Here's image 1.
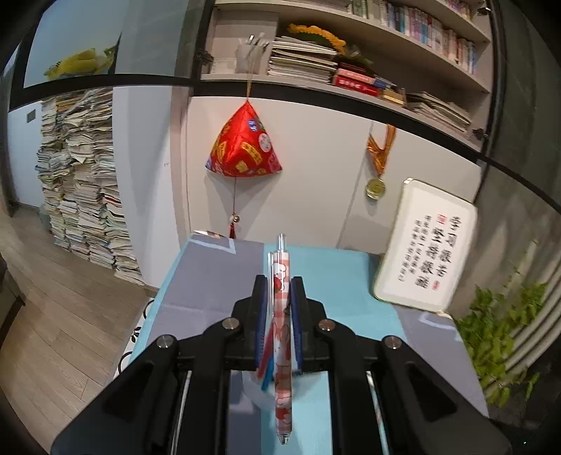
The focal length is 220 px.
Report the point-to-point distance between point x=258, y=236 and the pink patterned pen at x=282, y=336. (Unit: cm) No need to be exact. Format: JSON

{"answer_cm": 62}

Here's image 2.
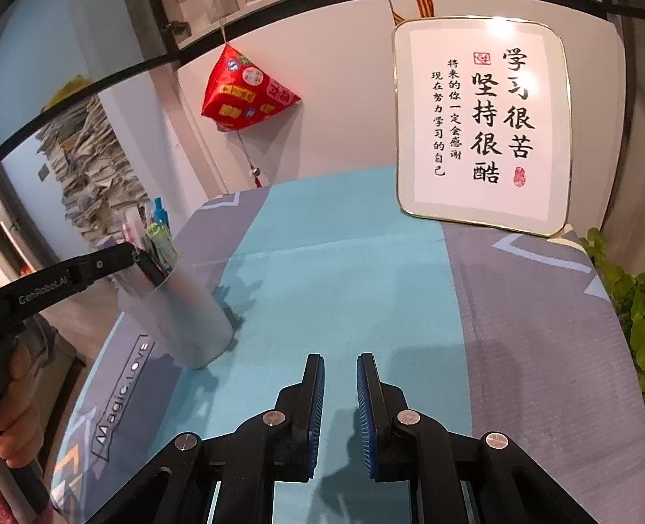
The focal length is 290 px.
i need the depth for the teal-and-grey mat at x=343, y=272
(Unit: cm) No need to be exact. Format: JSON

{"answer_cm": 28}

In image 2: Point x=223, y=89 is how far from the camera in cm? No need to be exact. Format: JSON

{"answer_cm": 45}

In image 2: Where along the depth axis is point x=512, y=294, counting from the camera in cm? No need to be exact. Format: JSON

{"answer_cm": 20}

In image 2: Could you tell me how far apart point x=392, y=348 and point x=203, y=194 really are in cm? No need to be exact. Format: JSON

{"answer_cm": 69}

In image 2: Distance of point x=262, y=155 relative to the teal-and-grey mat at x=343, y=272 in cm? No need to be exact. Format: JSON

{"answer_cm": 52}

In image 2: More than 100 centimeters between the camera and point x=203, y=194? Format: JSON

{"answer": false}

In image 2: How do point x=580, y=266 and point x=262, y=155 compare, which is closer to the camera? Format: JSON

{"answer": "point x=580, y=266"}

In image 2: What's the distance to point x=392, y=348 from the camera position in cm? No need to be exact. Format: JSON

{"answer_cm": 20}

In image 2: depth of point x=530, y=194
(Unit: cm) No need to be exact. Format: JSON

{"answer_cm": 23}

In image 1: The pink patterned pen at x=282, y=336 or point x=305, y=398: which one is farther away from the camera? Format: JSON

{"answer": "point x=305, y=398"}

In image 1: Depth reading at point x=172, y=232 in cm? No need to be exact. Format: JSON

{"answer_cm": 65}

